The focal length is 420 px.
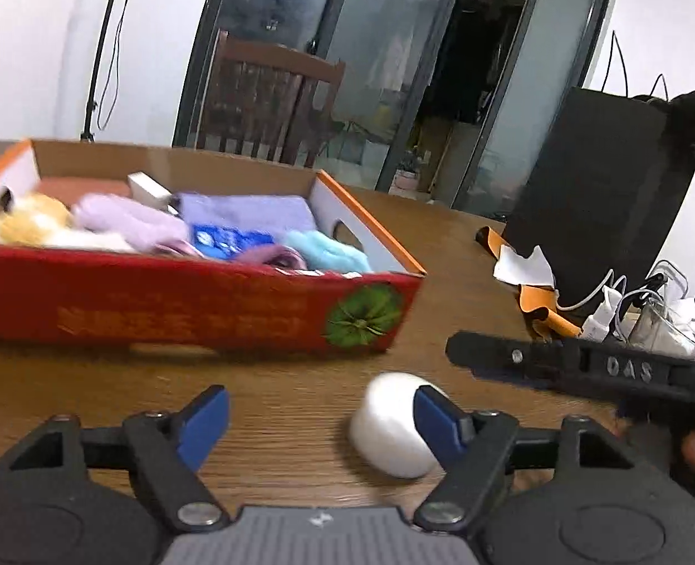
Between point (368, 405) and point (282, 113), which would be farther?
point (282, 113)

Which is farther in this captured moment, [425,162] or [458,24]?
[425,162]

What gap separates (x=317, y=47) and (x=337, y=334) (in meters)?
1.878

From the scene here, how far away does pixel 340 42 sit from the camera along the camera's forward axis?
183.9 centimetres

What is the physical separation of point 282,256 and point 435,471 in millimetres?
169

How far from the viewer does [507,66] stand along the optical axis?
6.881ft

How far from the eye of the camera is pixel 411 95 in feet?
6.758

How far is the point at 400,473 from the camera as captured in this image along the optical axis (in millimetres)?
216

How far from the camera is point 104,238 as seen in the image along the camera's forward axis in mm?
247

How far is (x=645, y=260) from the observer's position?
50.8cm

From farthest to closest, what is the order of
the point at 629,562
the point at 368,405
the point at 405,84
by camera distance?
the point at 405,84 → the point at 368,405 → the point at 629,562

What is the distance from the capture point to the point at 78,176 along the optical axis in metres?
0.343

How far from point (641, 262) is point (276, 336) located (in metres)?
0.546

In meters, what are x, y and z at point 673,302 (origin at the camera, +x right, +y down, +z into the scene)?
(0.416, 0.023, 0.410)

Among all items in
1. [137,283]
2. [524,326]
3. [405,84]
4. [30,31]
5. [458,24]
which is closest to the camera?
[137,283]

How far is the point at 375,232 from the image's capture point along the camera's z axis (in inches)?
13.71

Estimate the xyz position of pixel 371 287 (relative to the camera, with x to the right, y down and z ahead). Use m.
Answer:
(0.016, 0.003, 0.271)

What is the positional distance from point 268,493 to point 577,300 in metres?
0.503

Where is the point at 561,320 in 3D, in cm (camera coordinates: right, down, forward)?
(24.3, 4.2, 42.7)

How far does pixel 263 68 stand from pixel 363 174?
124.9 centimetres

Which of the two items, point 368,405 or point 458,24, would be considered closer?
point 368,405

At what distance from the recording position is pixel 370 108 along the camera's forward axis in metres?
2.099

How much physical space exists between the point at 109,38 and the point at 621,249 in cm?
186.7
